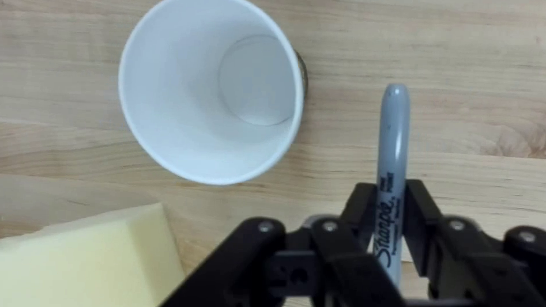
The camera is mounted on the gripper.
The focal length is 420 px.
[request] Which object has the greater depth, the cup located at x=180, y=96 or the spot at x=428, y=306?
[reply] the cup located at x=180, y=96
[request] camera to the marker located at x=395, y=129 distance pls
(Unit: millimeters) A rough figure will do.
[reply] ~157 millimeters
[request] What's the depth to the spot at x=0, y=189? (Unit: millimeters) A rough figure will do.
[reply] ~374 millimeters
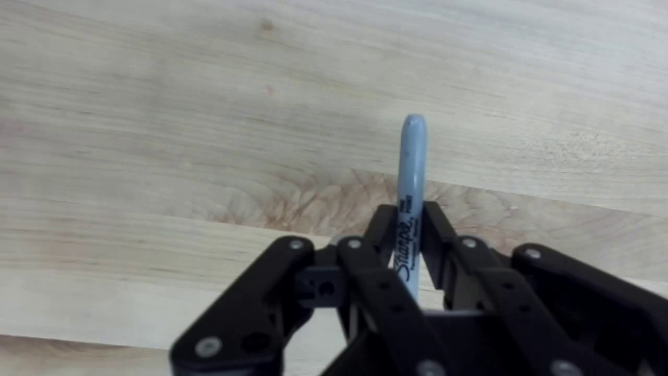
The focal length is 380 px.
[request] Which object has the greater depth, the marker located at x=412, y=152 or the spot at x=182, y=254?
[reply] the spot at x=182, y=254
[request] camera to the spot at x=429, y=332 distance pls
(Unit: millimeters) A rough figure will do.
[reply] ~78 millimeters
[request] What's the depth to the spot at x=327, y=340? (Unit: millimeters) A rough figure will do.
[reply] ~233 millimeters
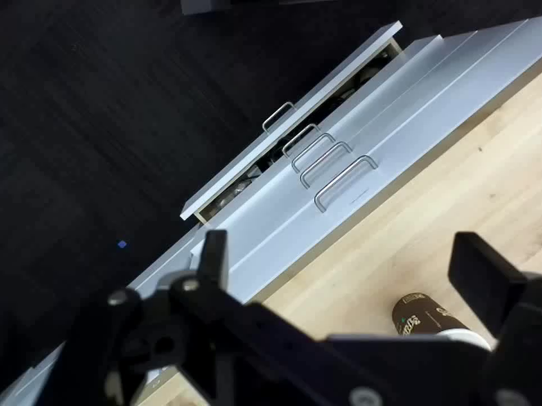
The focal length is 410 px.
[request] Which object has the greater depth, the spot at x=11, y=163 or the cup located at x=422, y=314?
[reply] the spot at x=11, y=163
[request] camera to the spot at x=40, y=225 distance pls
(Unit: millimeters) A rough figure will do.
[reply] ~1379 millimeters
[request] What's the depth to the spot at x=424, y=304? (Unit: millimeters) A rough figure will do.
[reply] ~520 millimeters
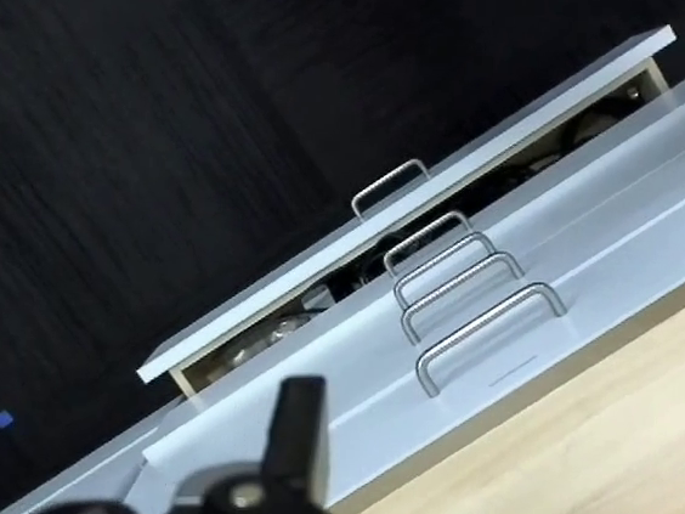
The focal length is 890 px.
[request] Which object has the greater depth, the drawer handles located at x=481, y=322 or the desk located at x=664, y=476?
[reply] the drawer handles
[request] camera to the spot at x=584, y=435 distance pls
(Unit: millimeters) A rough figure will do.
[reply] ~476 millimeters
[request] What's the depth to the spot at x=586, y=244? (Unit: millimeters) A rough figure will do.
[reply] ~700 millimeters
